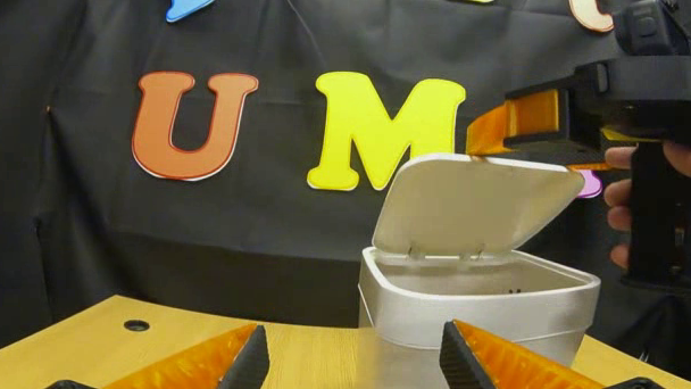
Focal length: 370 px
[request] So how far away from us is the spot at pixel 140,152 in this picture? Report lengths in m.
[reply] Roughly 0.727 m.
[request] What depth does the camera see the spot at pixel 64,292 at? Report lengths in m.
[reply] I'd estimate 0.698 m.
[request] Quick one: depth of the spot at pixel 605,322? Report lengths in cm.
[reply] Estimated at 72.1 cm.
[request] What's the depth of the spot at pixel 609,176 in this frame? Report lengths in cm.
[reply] Roughly 72.6 cm.
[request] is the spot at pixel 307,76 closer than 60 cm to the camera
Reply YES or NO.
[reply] NO
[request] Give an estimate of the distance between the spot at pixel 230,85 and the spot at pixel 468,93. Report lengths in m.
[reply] About 0.535 m apart.
